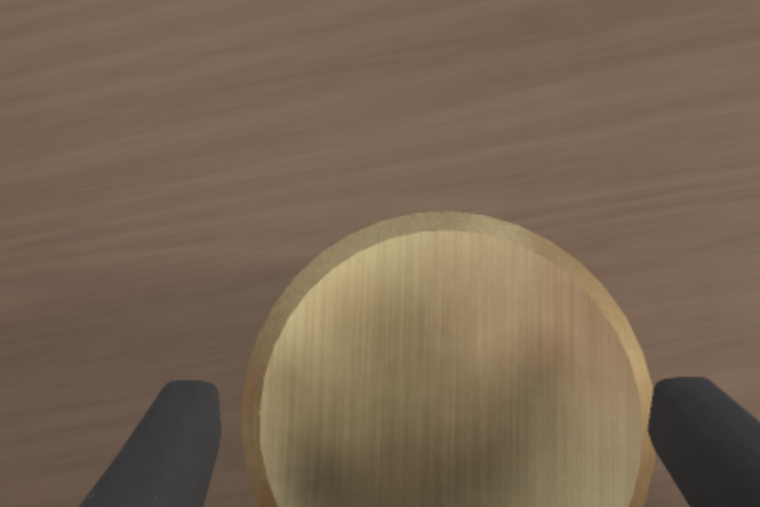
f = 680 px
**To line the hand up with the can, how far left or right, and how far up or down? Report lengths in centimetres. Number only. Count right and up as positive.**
[0.6, -2.0]

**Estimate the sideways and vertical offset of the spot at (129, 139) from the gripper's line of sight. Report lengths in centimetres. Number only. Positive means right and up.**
[-8.9, 0.2]

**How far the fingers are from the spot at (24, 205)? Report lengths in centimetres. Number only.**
19.9

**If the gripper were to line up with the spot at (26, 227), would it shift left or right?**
left

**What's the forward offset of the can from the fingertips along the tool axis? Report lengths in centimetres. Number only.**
2.7

